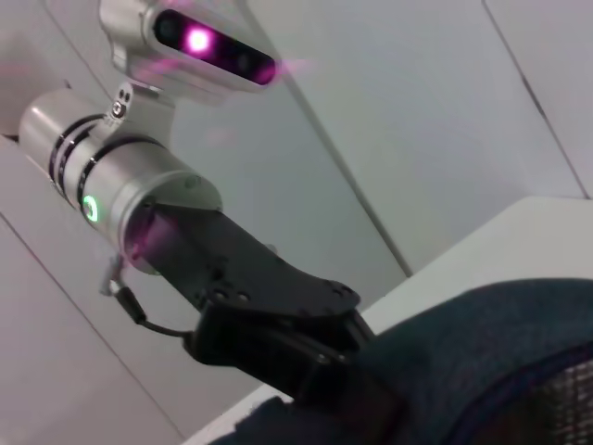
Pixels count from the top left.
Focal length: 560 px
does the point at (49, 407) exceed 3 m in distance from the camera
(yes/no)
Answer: No
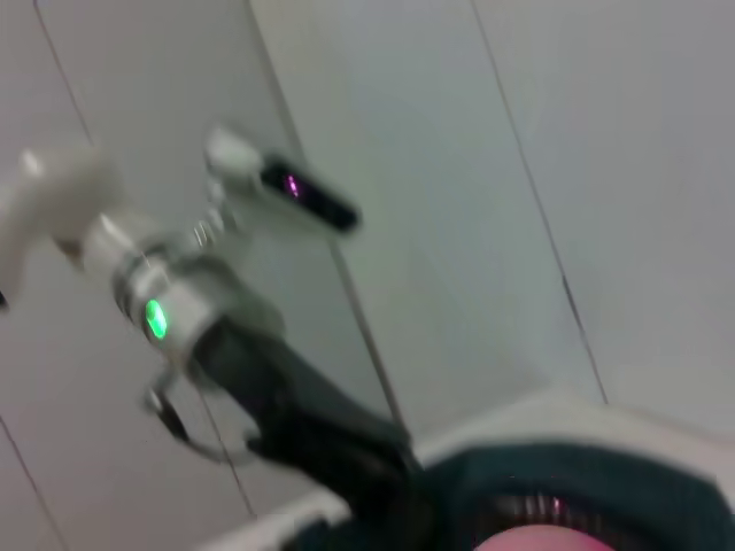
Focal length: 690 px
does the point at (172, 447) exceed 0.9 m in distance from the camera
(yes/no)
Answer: Yes
